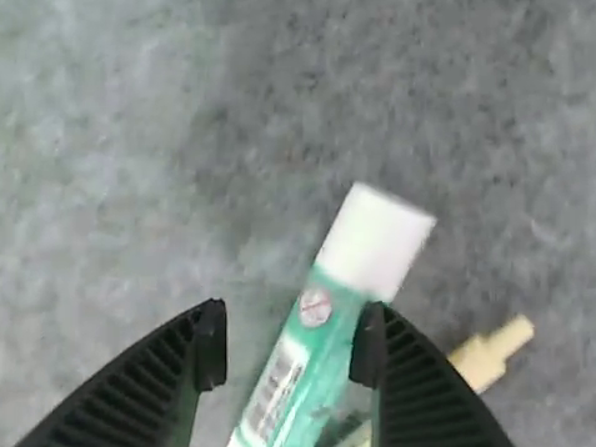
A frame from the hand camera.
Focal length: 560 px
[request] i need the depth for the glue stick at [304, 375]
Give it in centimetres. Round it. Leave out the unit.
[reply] 14
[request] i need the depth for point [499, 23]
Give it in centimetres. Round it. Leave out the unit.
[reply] 13
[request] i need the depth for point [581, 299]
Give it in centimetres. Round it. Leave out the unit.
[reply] 14
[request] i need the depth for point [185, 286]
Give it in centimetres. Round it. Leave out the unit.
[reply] 14
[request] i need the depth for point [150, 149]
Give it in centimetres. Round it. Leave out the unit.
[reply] 14
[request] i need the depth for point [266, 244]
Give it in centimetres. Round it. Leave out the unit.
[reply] 14
